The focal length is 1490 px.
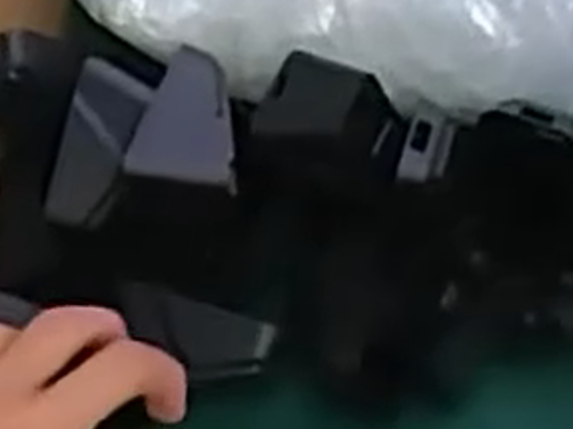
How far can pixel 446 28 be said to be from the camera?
0.56 metres

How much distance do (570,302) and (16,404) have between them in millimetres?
218

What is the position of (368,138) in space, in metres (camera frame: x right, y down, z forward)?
(0.031, -0.028, 0.556)

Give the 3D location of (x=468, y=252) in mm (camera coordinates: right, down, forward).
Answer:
(71, 15, 578)

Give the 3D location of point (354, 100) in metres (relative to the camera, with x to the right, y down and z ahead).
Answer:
(0.025, -0.042, 0.550)

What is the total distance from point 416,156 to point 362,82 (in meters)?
0.03

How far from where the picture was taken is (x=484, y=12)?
0.56 meters

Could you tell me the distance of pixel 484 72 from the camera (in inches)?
22.62

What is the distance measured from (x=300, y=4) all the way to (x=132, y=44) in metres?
0.07

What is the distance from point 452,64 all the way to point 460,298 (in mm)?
91

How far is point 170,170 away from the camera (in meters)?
0.55

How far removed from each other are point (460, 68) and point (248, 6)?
0.09 meters

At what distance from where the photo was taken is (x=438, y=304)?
0.58m

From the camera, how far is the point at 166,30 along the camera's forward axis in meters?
0.58

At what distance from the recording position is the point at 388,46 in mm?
571

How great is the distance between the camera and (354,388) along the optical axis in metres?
0.57

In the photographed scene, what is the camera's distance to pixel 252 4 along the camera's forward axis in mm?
568
